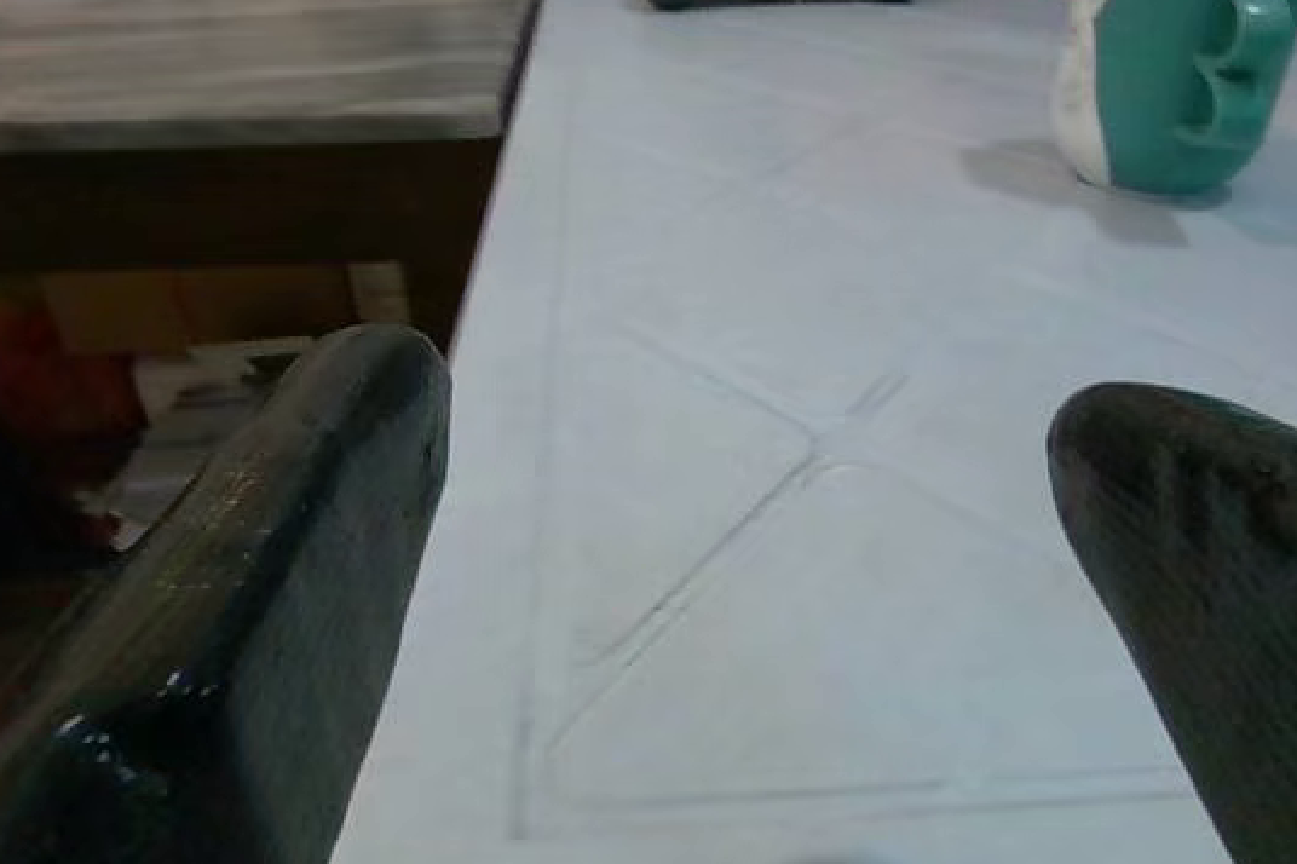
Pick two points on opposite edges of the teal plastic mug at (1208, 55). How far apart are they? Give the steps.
Actual span ≈ 7.7 cm
Edges: (1070, 32), (1287, 69)
Span in pixels = √((1287 − 1070)² + (69 − 32)²) = 220 px
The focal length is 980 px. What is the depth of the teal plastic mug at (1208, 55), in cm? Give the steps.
Depth = focal length × actual span / span in pixels = 980 × 7.7 / 220 = 34.3 cm
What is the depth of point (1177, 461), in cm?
8.3
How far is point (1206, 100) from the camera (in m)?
0.35
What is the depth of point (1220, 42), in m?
0.34
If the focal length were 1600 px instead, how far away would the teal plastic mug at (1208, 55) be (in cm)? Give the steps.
Depth = focal length × actual span / span in pixels = 1600 × 7.7 / 220 = 56.0 cm
